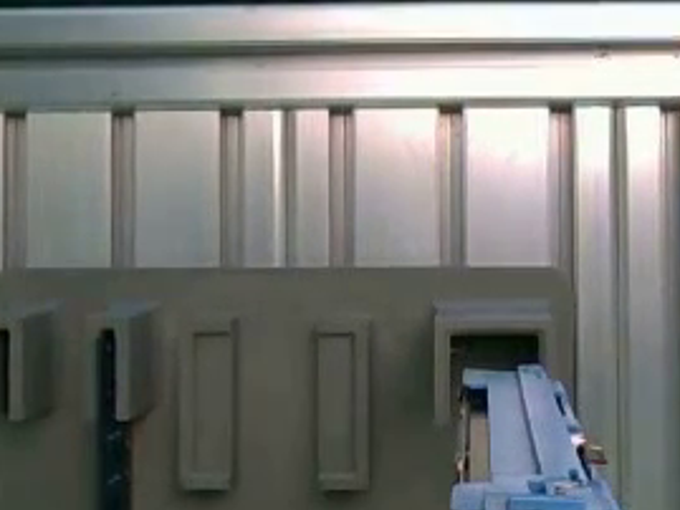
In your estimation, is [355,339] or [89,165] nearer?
[355,339]

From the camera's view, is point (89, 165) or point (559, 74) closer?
point (559, 74)

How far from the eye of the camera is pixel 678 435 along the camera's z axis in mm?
352

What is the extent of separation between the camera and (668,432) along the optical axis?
35.2cm

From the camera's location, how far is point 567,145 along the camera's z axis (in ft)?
1.158

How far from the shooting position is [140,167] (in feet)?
1.216

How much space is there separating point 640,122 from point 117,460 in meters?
0.217

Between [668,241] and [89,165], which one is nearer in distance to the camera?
[668,241]

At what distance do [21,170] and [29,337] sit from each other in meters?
0.065

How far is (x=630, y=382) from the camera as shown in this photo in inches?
13.88

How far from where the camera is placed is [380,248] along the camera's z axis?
1.183 ft

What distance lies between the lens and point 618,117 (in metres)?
0.350

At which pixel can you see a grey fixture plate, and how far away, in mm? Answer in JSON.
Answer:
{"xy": [269, 427], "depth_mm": 358}

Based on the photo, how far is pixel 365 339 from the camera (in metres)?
0.348

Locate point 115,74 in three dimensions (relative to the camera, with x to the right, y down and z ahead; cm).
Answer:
(-8.0, -6.6, 37.0)

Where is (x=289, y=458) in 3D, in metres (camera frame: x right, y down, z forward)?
(-0.016, 0.070, 0.358)

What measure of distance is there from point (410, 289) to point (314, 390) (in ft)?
0.158

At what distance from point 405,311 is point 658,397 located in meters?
0.096
